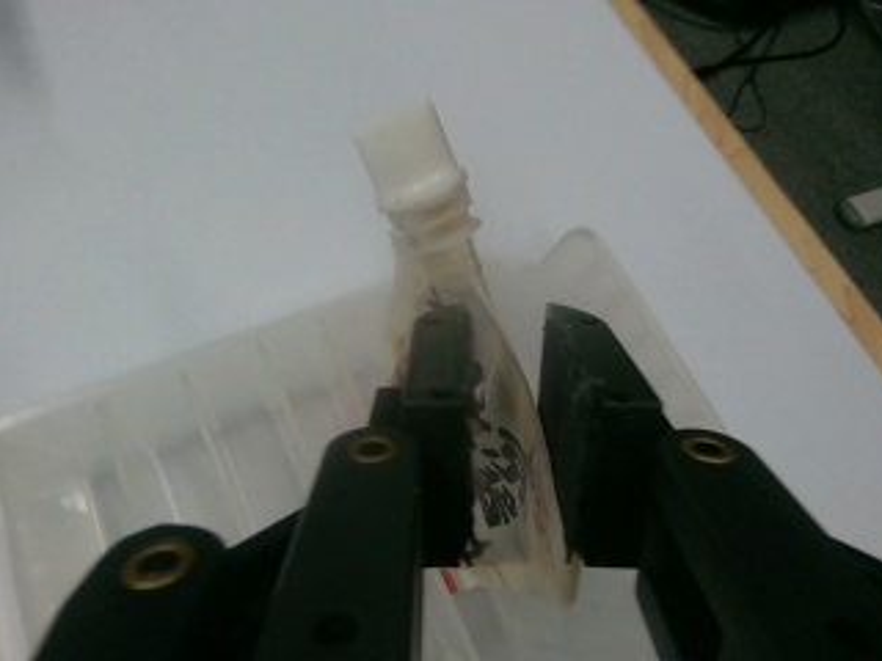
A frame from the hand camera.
The camera sees the white ribbed cap seen at 414,172 at a depth of 114 millimetres.
The breadth of the white ribbed cap seen at 414,172 is about 16 millimetres.
